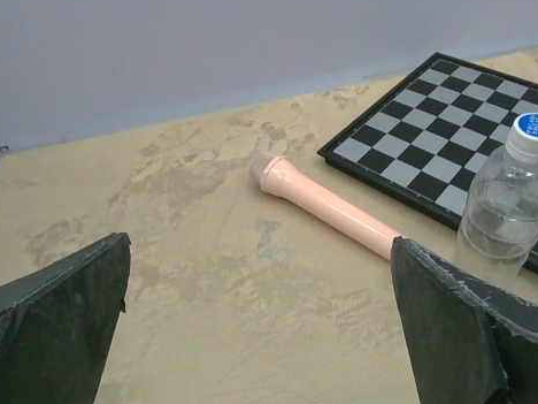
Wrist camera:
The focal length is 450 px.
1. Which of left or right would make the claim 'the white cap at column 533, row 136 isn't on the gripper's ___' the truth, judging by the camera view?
Left.
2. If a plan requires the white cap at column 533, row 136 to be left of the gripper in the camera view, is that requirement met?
No.
